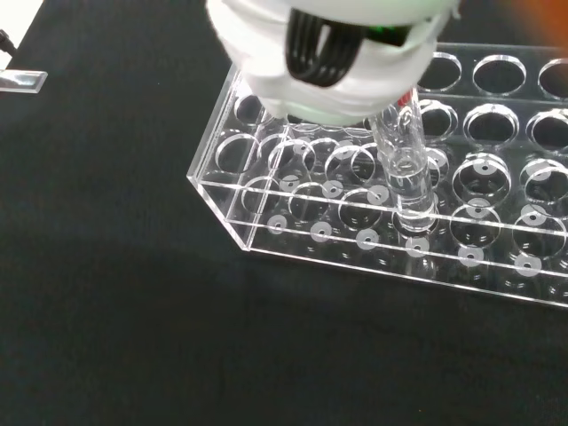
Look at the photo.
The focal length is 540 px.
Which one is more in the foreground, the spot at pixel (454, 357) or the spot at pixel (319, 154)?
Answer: the spot at pixel (454, 357)
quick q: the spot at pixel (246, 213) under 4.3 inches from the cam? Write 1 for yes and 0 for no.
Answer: 0
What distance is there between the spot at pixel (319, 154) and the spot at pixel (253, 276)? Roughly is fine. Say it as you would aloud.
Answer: three inches
